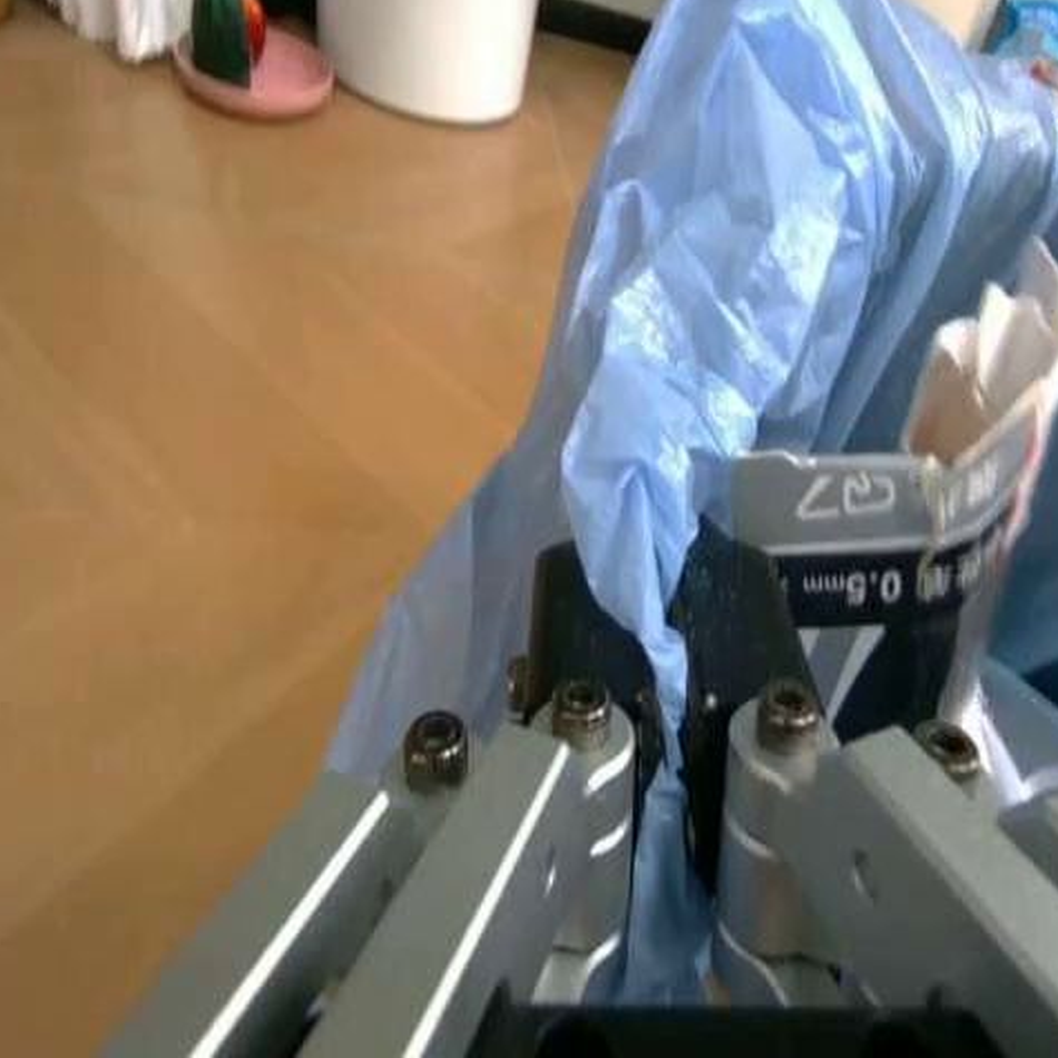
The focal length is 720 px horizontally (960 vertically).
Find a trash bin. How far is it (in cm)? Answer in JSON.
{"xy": [437, 54], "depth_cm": 105.6}
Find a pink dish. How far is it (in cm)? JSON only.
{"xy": [292, 79], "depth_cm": 101.5}
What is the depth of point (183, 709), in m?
0.476
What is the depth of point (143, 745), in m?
0.456
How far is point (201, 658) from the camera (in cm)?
50.0
